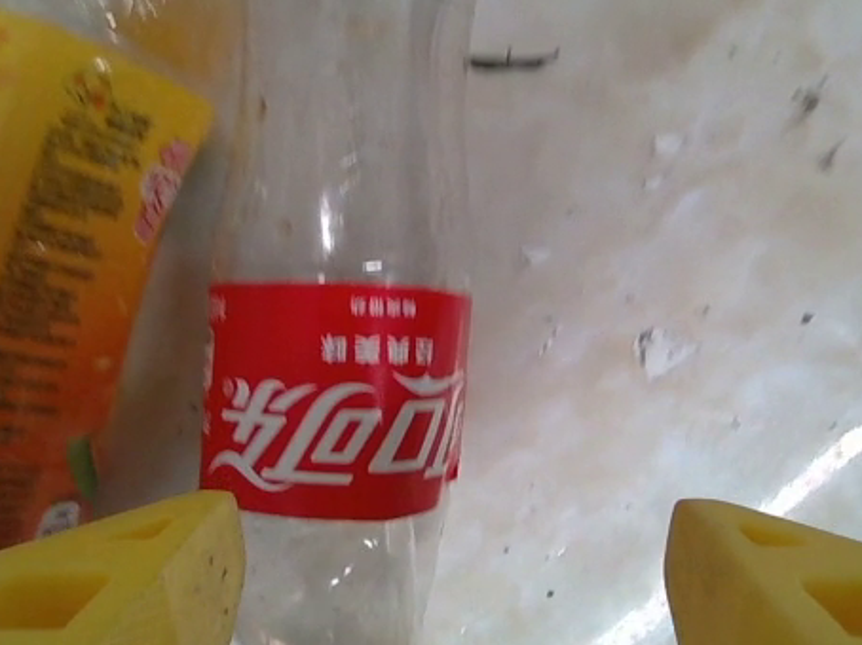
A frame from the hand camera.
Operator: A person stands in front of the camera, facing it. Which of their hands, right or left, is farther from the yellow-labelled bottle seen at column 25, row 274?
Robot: left
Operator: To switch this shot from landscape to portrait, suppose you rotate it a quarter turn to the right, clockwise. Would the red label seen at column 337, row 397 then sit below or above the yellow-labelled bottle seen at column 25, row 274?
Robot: below
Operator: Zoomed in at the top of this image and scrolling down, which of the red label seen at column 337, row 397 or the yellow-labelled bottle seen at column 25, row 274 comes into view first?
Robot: the yellow-labelled bottle
